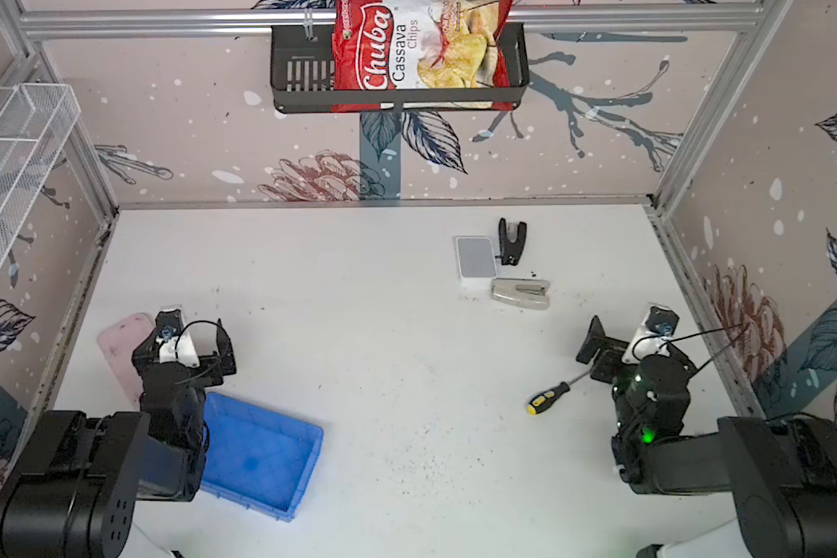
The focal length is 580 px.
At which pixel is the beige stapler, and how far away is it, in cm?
(528, 293), 106.2 cm
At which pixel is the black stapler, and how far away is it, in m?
(510, 249), 1.134 m
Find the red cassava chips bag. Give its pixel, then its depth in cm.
(384, 40), 89.2 cm
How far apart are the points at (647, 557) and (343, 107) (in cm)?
73.1
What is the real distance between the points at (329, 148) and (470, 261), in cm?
36.2
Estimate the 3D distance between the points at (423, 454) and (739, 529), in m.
0.460
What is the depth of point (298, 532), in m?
0.832
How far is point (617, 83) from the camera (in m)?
1.067
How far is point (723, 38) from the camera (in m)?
0.990
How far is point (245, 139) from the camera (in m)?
1.150
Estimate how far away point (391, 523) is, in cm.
83.3
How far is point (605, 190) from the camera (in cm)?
125.6
